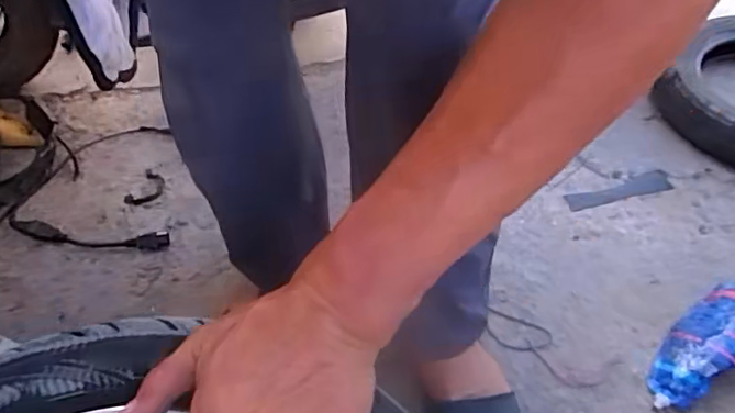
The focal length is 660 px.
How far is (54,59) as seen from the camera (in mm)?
1290

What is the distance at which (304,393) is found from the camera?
33.5 centimetres

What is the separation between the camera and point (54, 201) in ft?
3.59

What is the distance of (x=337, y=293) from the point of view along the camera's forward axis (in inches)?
13.77

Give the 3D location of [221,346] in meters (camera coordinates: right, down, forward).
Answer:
(-0.080, 0.076, 0.354)

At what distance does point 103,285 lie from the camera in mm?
981

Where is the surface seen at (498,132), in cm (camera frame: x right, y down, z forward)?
(5.9, -3.4, 31.2)

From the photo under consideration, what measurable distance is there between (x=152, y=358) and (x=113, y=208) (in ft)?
2.47

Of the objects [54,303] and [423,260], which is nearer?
[423,260]

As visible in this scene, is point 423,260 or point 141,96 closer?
point 423,260

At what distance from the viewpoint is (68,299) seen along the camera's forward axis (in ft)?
3.15

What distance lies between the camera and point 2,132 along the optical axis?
3.859 feet

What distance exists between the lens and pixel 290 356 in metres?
0.34

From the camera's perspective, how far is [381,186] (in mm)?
343

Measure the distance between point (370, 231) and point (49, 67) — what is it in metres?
1.16

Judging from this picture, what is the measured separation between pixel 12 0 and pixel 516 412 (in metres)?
1.01

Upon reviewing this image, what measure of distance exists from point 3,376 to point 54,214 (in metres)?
0.75

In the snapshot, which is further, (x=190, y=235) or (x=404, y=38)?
(x=190, y=235)

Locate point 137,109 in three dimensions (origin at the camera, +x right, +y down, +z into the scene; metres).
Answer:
(-0.438, -0.185, 1.236)

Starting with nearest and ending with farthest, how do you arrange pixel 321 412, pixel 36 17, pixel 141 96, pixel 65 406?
1. pixel 321 412
2. pixel 65 406
3. pixel 36 17
4. pixel 141 96

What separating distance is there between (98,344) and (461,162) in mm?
250

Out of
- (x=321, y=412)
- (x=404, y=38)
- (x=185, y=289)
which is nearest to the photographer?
(x=321, y=412)

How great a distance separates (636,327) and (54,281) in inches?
33.56
